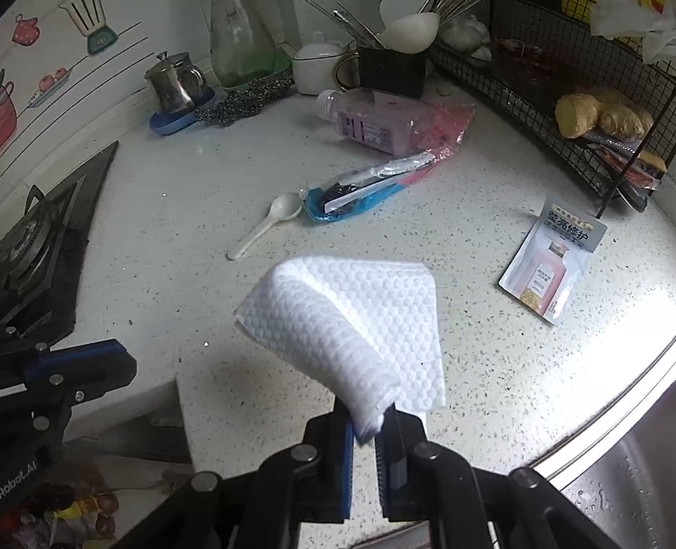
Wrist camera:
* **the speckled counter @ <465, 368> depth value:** 19.5 centimetres
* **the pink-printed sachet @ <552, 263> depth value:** 22.5 centimetres
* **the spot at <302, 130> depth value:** 37.4 centimetres
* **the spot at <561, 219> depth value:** 23.6 centimetres
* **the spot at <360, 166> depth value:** 31.7 centimetres
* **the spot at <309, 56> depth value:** 36.8 centimetres
